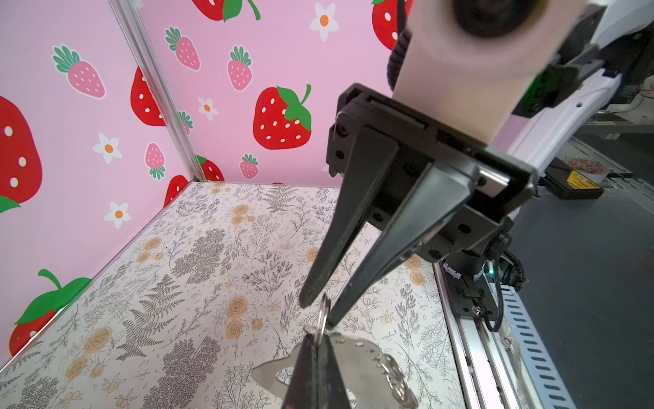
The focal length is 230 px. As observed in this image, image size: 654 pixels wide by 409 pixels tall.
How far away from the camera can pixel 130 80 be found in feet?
1.930

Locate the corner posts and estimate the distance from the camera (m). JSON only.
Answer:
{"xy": [157, 92], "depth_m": 0.647}

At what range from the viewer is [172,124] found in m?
0.701

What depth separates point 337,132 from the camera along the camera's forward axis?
0.409ft

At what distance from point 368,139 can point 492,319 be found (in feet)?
1.370

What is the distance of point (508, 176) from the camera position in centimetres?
10.7

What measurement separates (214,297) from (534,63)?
0.500 m

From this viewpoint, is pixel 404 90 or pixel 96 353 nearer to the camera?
pixel 404 90

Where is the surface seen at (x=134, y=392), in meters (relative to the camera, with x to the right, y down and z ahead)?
(-0.273, 0.247, 0.340)

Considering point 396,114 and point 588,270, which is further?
point 588,270

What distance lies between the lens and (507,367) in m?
0.331

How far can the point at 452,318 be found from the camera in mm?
387

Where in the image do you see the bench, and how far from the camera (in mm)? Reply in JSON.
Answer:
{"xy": [177, 283], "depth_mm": 476}

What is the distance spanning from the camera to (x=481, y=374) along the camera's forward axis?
32.8 centimetres

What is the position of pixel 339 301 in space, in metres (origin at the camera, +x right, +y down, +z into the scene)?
(0.009, 0.033, 0.092)

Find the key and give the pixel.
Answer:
(353,353)

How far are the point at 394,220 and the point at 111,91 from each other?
743mm

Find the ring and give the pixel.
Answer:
[322,317]

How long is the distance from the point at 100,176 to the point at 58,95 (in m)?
0.159

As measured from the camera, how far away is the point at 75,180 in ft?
1.584
